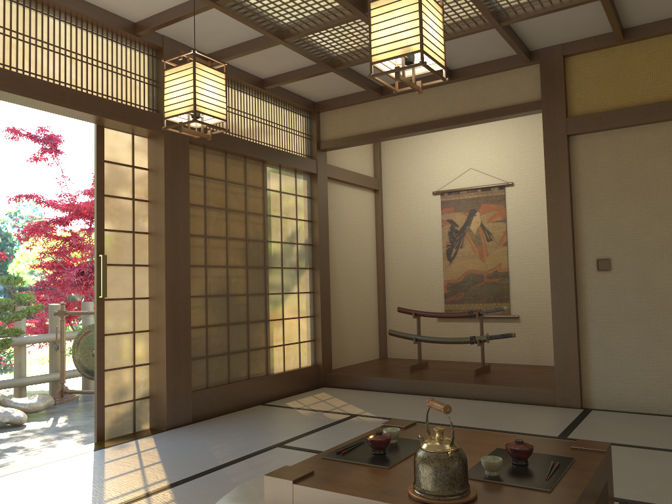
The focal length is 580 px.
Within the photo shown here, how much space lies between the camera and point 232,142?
507 centimetres

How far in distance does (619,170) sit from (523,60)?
1226 mm

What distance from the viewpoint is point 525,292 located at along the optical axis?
633cm

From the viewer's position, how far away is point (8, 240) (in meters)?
9.50

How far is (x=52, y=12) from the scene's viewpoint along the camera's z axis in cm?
382

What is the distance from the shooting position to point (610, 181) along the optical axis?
4667mm

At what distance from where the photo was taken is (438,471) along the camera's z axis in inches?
70.7

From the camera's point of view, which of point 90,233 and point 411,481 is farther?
point 90,233

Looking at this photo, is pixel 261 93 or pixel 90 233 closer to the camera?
pixel 261 93

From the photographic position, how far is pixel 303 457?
349cm

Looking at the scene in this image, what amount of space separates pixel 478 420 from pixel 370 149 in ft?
13.0

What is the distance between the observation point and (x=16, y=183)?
379 inches

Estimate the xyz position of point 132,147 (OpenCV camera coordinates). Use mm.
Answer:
(-1543, -795, 4421)

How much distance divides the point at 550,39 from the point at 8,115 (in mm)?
8671

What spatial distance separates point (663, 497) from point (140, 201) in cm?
381

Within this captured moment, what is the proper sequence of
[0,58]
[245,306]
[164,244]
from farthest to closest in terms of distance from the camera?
[245,306]
[164,244]
[0,58]

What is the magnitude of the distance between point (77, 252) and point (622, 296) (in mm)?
7670

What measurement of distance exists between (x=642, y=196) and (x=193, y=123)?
11.4 ft

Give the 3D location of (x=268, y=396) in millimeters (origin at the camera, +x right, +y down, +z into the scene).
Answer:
(-619, 1331, 5353)

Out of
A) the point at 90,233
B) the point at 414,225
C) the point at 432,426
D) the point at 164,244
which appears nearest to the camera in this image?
the point at 432,426

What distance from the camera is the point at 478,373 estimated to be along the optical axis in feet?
18.6

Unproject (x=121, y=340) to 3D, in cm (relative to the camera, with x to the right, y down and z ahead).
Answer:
(-157, 65, 425)

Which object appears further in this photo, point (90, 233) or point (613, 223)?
point (90, 233)
